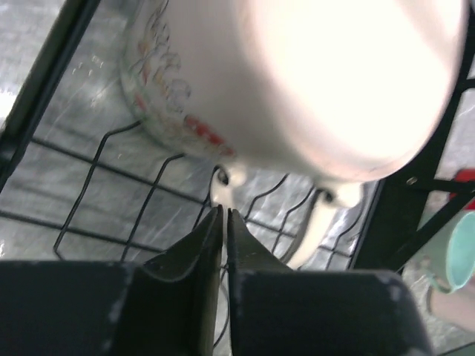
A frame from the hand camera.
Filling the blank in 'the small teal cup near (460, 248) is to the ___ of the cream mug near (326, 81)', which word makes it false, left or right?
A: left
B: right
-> A
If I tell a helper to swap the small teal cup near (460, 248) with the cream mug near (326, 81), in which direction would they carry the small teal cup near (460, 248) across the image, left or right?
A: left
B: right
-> A
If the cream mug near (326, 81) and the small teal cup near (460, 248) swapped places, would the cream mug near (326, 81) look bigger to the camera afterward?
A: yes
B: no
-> B
